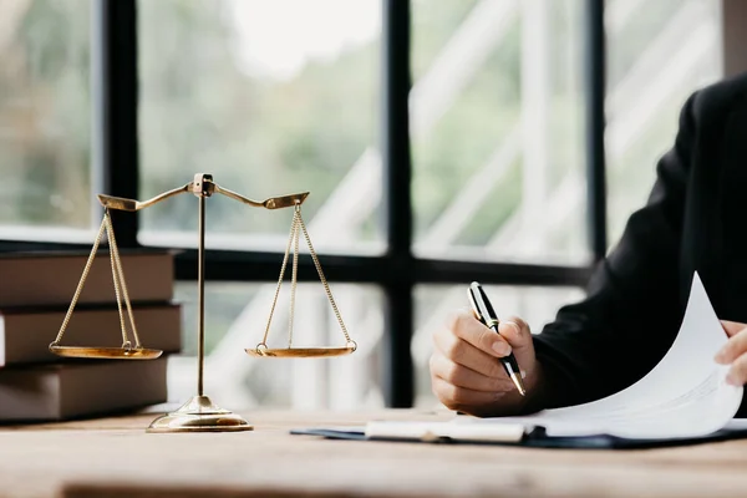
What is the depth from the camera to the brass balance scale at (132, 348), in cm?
209.7
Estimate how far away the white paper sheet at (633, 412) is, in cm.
205.0
